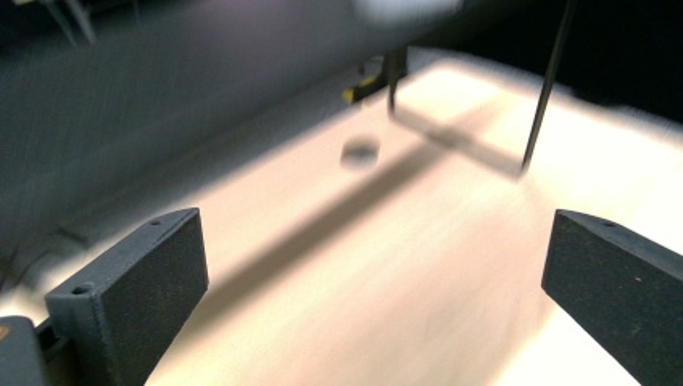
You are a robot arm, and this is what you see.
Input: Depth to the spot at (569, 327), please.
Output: 27.8 cm.
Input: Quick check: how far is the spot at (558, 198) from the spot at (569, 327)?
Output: 14.7 cm.
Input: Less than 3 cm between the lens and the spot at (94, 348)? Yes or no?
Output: No.
